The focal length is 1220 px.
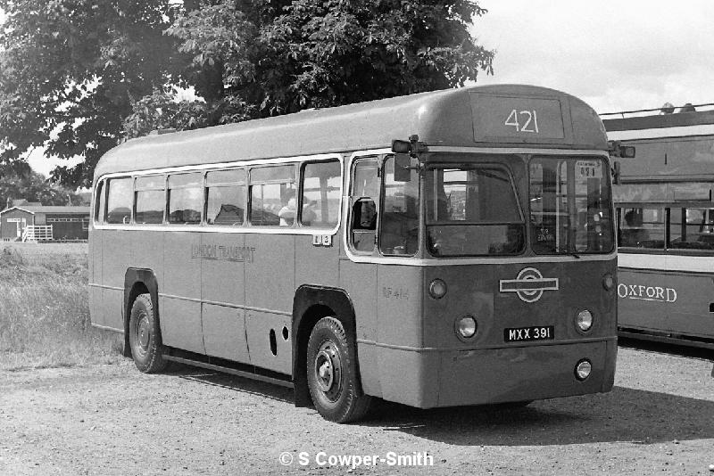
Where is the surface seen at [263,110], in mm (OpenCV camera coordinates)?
(-1856, -2549, 24281)

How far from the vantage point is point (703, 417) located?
11250mm

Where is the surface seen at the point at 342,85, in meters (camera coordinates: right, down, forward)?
(-0.29, -3.04, 24.22)

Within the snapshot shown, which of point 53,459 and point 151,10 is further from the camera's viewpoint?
point 151,10

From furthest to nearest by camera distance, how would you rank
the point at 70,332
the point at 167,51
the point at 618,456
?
the point at 167,51, the point at 70,332, the point at 618,456

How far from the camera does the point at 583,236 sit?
10742 millimetres

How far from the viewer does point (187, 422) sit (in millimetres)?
11039

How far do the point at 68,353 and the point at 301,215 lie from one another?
5.77m

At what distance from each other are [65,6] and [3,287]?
648 centimetres

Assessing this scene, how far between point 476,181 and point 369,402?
2.22 m

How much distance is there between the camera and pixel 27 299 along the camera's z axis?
65.7 ft

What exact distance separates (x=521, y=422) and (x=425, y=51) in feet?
47.2

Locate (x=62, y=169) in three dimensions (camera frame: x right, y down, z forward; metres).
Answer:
(-7.36, -1.70, 30.44)

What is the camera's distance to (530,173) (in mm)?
10398

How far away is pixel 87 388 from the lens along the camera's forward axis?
13.4m

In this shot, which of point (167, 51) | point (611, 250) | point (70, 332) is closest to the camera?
point (611, 250)

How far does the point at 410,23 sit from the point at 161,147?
1037 centimetres

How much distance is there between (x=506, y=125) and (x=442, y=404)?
242 centimetres

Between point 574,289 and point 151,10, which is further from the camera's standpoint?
point 151,10

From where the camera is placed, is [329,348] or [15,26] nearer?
[329,348]

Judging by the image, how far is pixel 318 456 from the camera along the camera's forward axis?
9.31 m

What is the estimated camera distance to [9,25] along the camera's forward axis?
91.4 ft

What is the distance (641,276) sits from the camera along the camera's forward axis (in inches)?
671
